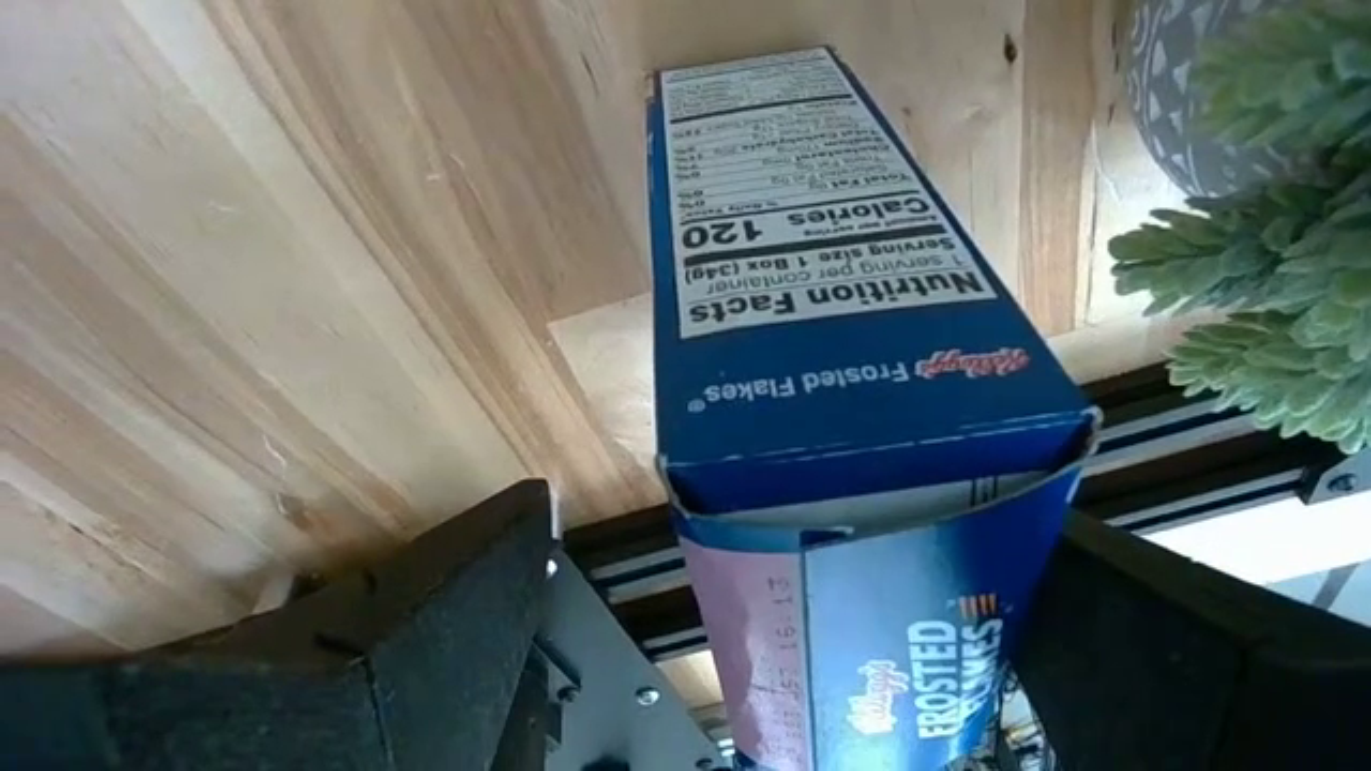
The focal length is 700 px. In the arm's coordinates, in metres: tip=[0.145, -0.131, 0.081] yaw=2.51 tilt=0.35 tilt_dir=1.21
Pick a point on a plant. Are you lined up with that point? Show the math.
Plant: at (1258, 255)
Where the gripper would land: (767, 505)
Gap right in the image ≈ 0.073 m
Gap up in the image ≈ 0.034 m
Image right, in the arm's axes = (cos(yaw), sin(yaw)) = (cos(2.51), sin(2.51)) = (-0.807, 0.590)
Image up, in the arm's axes = (-sin(yaw), cos(yaw)) = (-0.590, -0.807)
Move = gap right × image right + gap up × image up = 0.073 × (-0.807, 0.590) + 0.034 × (-0.590, -0.807) = (-0.079, 0.016) m
Target = tip + move = (0.145, -0.131) + (-0.079, 0.016) = (0.066, -0.115) m
Length of the move = √((-0.079)² + 0.016²) = 0.081 m
Lined up (within 0.02 m)? 0.081 ≥ 0.02, so no
